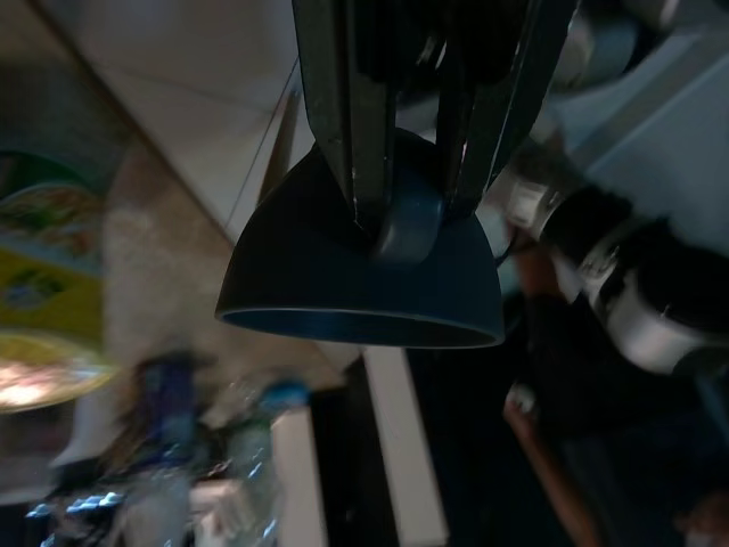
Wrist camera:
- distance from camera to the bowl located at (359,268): 96 millimetres
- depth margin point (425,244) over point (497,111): 24 millimetres
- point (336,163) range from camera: 77 millimetres
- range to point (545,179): 369 millimetres
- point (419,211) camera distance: 86 millimetres
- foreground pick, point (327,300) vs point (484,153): Point (484,153)
